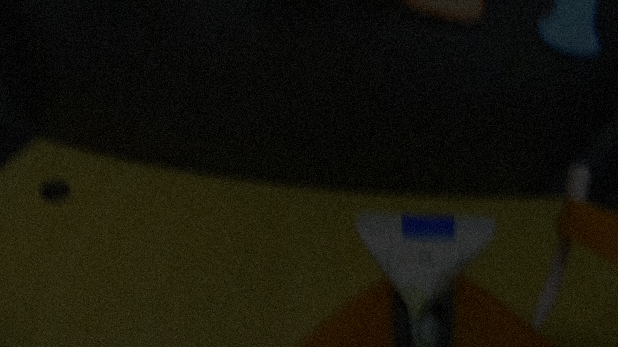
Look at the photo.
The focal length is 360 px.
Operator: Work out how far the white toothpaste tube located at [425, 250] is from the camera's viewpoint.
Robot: I'd say 11.7 cm.
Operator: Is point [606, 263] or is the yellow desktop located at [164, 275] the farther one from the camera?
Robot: Point [606, 263] lies farther out.
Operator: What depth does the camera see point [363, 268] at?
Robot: Point [363, 268] sits about 41.3 cm away.
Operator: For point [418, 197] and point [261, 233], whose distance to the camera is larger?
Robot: The more distant is point [418, 197].
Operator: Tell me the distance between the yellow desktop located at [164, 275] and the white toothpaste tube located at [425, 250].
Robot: Somewhere around 32.2 cm.
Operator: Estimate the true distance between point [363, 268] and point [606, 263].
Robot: The distance is about 42.9 cm.
